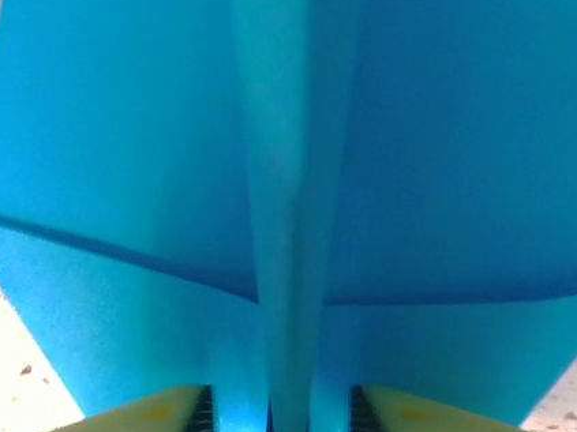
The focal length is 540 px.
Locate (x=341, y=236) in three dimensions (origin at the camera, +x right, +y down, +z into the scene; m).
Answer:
(0.009, 0.004, 0.095)

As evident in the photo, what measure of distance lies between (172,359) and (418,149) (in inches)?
2.31

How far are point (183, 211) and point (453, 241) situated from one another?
4.8cm

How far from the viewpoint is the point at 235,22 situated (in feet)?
0.280

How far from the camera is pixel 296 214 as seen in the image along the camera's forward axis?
0.092 metres

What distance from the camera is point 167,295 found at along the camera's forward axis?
3.78 inches

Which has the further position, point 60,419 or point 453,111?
point 60,419

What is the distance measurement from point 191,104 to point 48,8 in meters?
0.028

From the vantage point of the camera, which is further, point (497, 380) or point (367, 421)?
point (497, 380)

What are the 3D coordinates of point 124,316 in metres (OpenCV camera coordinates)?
(-0.030, 0.019, 0.097)

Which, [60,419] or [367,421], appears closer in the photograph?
[367,421]

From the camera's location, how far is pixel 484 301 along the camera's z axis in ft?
0.319

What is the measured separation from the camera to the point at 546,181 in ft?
0.302

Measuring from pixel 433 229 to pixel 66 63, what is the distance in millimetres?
68

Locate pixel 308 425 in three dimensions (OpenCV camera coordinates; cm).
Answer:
(0.4, 4.0, 10.1)

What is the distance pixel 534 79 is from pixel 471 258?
0.032 m

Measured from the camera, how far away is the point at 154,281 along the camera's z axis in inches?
3.75

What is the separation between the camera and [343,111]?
0.089 metres

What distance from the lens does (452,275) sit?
0.096 metres

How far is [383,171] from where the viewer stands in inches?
3.63
